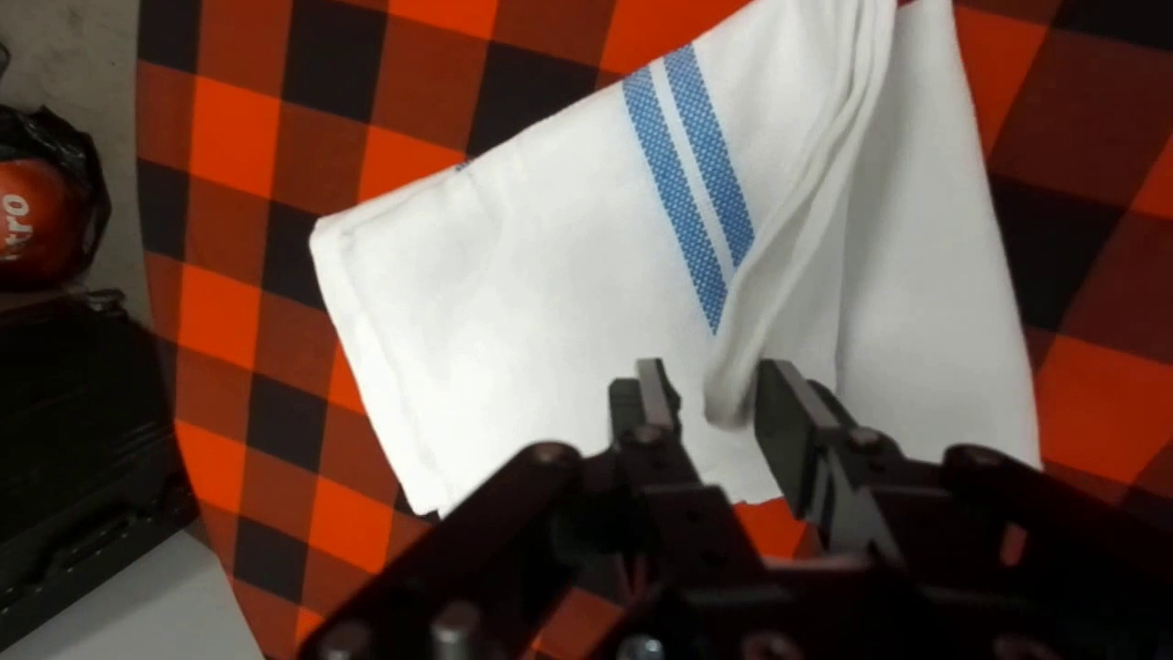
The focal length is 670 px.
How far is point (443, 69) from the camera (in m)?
0.244
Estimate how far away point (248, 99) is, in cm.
27.3
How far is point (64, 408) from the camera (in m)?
1.066
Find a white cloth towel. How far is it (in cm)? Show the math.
Location: (735, 216)
Edges: (327, 309), (992, 218)
Span in the image = sqrt((992 - 327)**2 + (309 - 218)**2) = 671 px
True span ~ 23.0 cm
Depth = focal length * true span / span in the image = 670 * 23.0 / 671 = 23.0 cm
